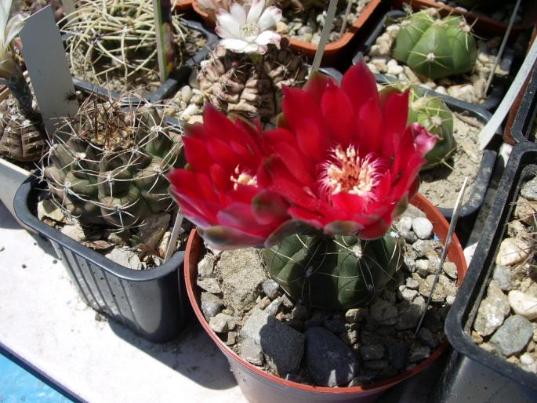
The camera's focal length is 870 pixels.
greater camera distance (pixel column 234, row 237, the dark stone at column 328, row 358): the dark stone at column 328, row 358
the plastic plant tag at column 48, row 68 depth from viewpoint: 30.9 centimetres
the small rock at column 275, row 341 / the black plastic tray at column 115, row 281 distance: 6.3 centimetres
the black plastic tray at column 115, row 281 compared to pixel column 114, row 66, nearer: the black plastic tray at column 115, row 281
the terracotta pot at column 293, row 390 depth: 27.0 centimetres
pixel column 114, row 66 → the dark stone at column 328, row 358 length: 18.3 centimetres
